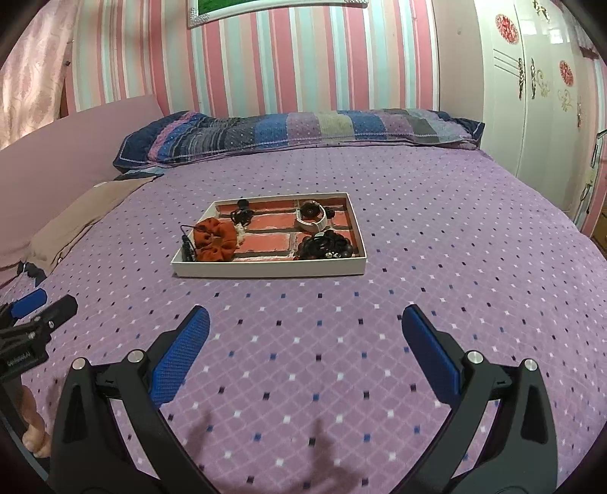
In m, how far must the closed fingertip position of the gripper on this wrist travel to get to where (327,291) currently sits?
0.215

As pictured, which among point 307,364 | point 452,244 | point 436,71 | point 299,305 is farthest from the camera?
point 436,71

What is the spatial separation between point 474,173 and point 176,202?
1.097 metres

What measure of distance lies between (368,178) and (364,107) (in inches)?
46.23

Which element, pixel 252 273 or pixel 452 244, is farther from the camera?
pixel 452 244

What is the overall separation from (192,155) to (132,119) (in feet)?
2.470

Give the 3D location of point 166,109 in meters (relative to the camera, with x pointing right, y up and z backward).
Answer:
(-1.148, 1.116, -1.503)

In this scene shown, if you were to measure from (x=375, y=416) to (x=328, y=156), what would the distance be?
0.911 meters

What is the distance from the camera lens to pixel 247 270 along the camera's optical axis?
36.3 cm

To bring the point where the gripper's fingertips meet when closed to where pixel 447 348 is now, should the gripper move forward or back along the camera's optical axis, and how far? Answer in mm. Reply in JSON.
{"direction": "back", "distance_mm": 61}

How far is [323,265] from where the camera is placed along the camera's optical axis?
35.2 cm

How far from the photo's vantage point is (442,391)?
6.1 centimetres

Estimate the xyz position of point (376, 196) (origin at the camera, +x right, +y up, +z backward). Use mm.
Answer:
(191, 119, -582)

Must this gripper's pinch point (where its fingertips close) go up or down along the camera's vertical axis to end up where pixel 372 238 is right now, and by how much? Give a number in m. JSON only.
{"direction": "up", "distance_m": 0.044}

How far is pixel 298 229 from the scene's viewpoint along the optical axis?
1.581 ft

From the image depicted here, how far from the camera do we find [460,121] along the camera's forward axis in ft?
3.578

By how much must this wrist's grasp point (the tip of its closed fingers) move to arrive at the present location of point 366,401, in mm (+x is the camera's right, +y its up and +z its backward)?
(65, -129, -68)

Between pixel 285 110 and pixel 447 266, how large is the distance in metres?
1.611

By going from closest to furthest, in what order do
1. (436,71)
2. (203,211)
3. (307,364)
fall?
(307,364) < (203,211) < (436,71)

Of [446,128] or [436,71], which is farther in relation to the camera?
[436,71]

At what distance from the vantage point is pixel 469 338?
23.3 cm

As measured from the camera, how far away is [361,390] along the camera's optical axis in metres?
0.209

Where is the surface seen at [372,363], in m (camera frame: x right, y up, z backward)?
(0.079, -0.138, -0.234)

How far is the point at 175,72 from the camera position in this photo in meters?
1.317

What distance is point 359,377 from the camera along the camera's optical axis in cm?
22.3

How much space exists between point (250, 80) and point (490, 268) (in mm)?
1801
